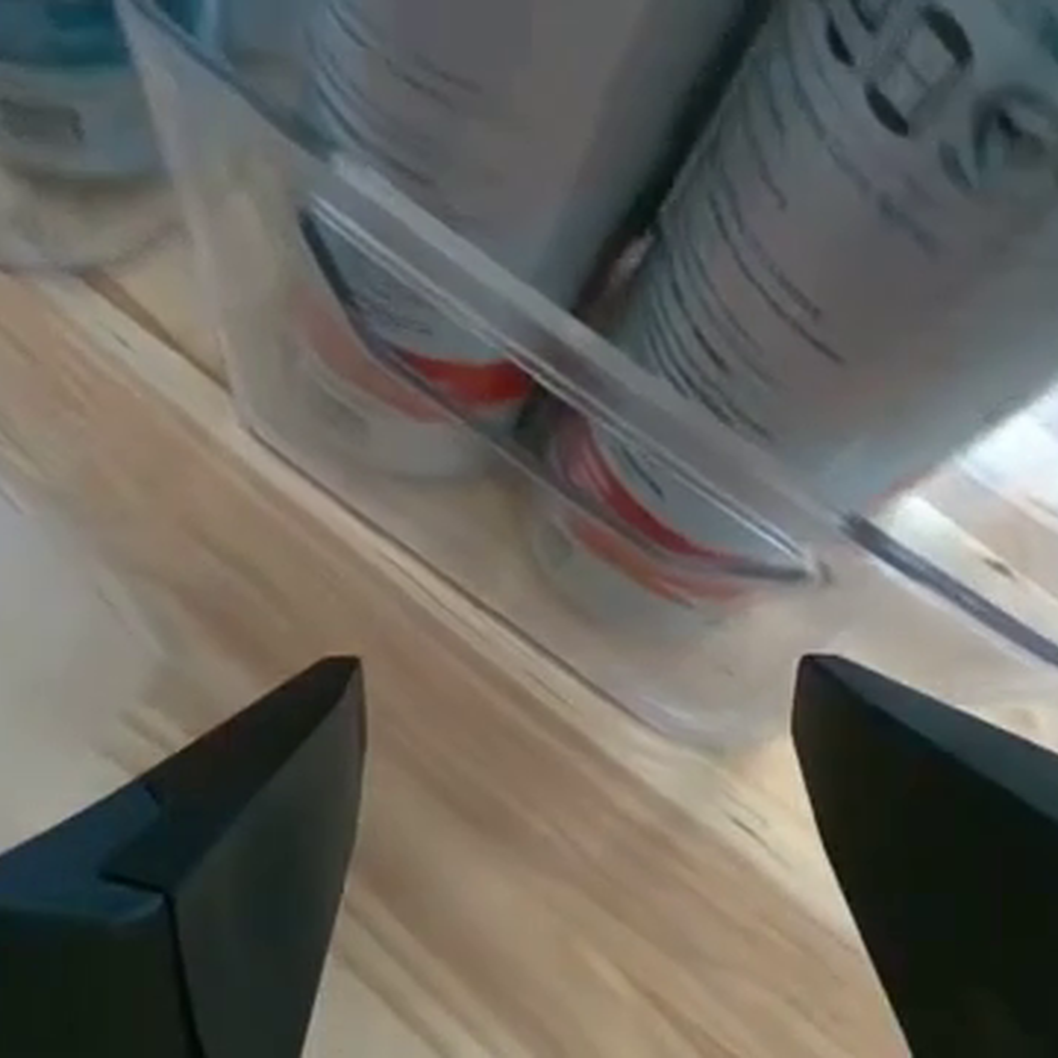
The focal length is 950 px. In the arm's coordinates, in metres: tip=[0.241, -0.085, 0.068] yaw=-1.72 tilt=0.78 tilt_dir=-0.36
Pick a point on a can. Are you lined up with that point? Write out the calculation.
Can: at (506, 101)
Spot straight below the gripper: (476, 788)
Offset right in the image ≈ -0.016 m (as if seen from straight overhead; perspective puts the point's pixel right of the landing spot)
Offset up in the image ≈ 0.063 m
Image right, in the arm's axes = (cos(yaw), sin(yaw)) = (cos(-1.72), sin(-1.72)) = (-0.149, -0.989)
Image up, in the arm's axes = (-sin(yaw), cos(yaw)) = (0.989, -0.149)
Move = offset right * image right + offset up * image up = -0.016 * (-0.149, -0.989) + 0.063 * (0.989, -0.149) = (0.065, 0.006) m
Target = tip + move = (0.241, -0.085) + (0.065, 0.006) = (0.306, -0.079) m
Length of the move = sqrt(0.065^2 + 0.006^2) = 0.065 m
Lined up (within 0.02 m)? 0.065 >= 0.02, so no
